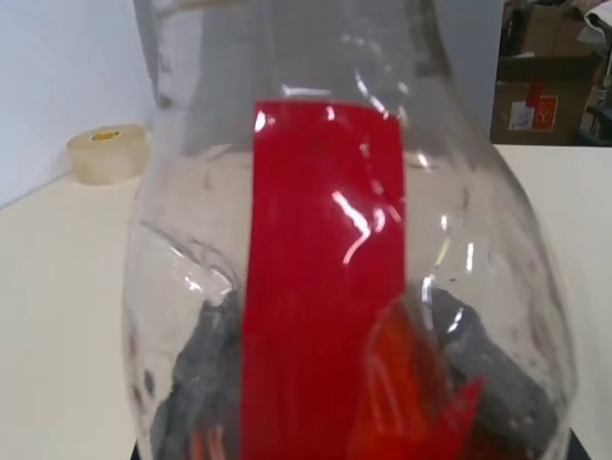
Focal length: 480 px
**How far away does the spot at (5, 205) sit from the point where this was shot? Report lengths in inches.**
Its depth is about 24.0 in.

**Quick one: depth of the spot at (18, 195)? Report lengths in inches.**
It's about 24.4 in away.

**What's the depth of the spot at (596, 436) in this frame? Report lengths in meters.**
Roughly 0.249 m.

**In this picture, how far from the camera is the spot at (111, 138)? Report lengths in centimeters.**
It's 65.0 cm away.

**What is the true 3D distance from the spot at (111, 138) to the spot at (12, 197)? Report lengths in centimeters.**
Looks like 14.8 cm.

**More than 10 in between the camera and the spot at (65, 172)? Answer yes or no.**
yes

